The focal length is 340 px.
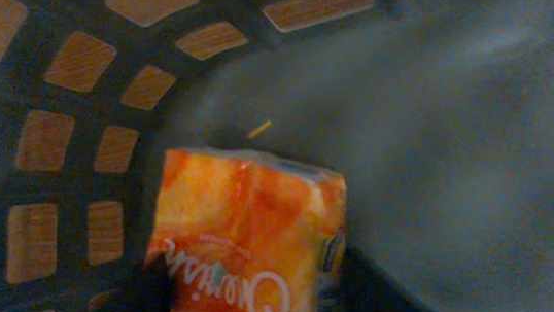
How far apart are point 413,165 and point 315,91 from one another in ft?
0.122

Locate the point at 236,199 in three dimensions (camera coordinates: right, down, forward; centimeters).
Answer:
(-1.0, 1.0, 8.0)

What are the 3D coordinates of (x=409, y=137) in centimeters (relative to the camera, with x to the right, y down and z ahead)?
(3.8, -0.5, 9.8)

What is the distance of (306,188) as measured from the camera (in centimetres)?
8.2

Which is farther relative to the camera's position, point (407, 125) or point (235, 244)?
point (407, 125)

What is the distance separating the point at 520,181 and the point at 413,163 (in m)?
0.025

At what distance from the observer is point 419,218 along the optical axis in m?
0.097

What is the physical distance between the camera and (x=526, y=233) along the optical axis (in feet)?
0.286

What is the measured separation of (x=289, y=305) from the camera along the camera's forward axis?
0.076 meters

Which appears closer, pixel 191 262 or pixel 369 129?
pixel 191 262

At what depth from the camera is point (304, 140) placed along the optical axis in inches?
4.33

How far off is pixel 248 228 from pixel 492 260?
65mm

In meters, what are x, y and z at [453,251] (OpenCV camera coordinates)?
(0.048, 0.026, 0.093)

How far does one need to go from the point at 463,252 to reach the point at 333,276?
0.038m

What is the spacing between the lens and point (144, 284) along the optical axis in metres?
0.073

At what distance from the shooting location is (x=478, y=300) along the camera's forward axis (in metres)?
0.091

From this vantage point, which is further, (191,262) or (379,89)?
(379,89)

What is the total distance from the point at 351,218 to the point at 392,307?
39 mm

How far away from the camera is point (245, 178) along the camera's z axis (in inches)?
3.16

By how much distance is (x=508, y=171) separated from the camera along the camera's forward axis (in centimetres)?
8.9
